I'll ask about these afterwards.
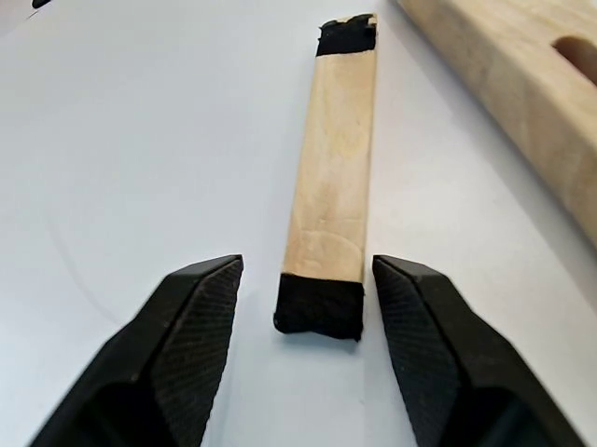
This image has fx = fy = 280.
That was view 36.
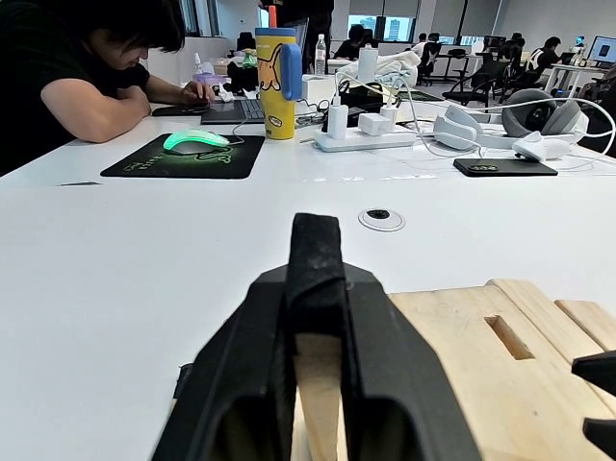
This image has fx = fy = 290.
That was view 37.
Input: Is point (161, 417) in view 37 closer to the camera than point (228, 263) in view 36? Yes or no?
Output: no
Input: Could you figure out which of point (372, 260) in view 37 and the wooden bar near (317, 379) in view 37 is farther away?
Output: point (372, 260) in view 37
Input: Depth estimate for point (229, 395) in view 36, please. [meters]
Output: 0.095 metres
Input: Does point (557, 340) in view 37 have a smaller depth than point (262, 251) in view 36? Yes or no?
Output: no
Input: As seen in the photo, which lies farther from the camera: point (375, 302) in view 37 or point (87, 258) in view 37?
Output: point (87, 258) in view 37
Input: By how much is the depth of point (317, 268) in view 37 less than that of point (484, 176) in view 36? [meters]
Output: 0.035 metres
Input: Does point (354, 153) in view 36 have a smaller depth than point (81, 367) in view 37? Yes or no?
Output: yes
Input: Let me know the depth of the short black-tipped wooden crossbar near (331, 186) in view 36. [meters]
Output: 0.103 metres
